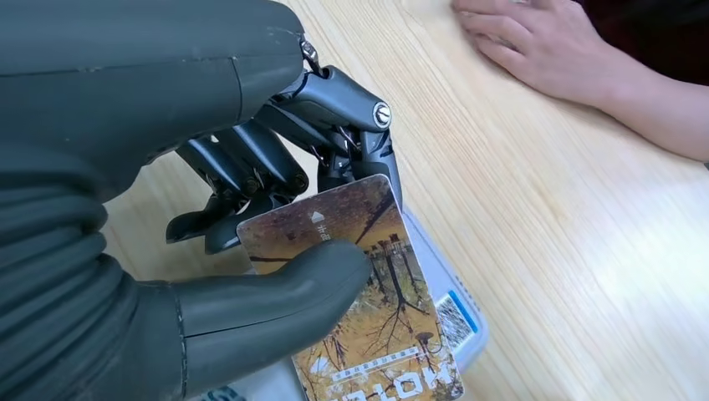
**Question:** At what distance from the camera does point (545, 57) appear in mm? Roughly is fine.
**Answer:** ~290 mm

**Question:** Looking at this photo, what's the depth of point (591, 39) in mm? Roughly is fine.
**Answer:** ~285 mm

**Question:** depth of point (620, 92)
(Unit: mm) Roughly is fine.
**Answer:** ~289 mm

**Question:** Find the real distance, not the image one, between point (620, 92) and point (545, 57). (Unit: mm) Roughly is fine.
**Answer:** ~67 mm

